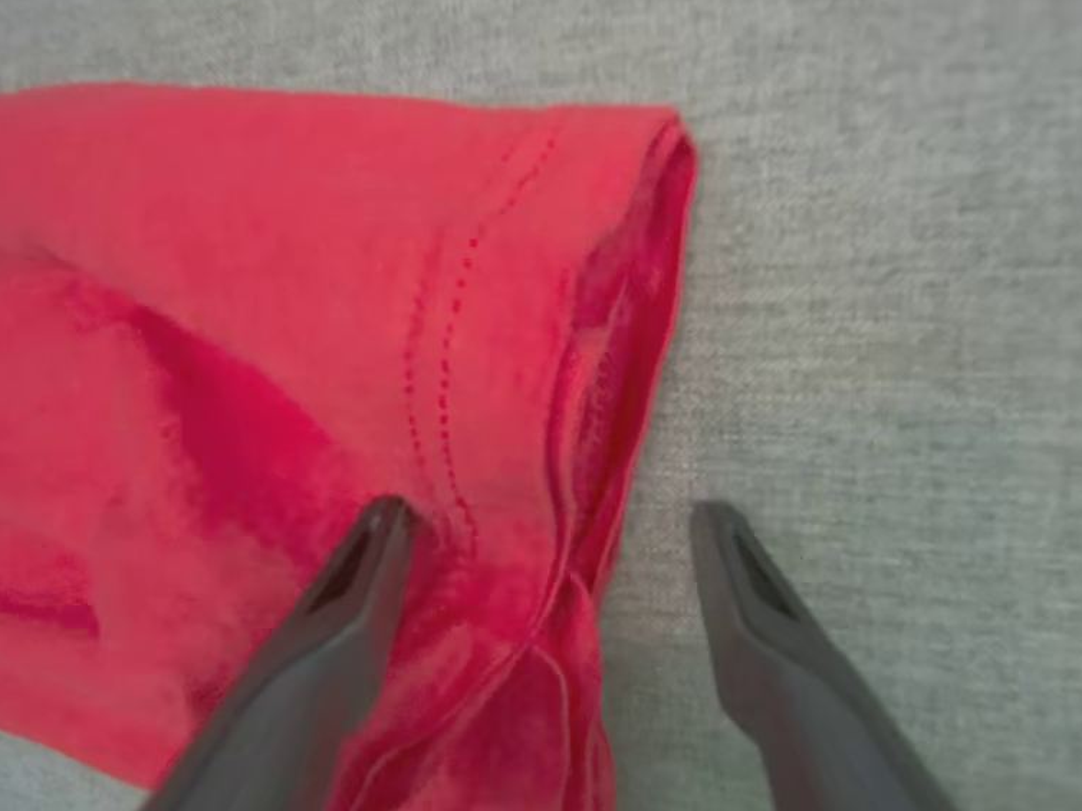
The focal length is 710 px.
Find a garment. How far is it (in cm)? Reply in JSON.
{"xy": [48, 338], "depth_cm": 13.2}
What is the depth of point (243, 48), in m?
0.119
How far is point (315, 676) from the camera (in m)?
0.074
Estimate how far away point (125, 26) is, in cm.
12.9
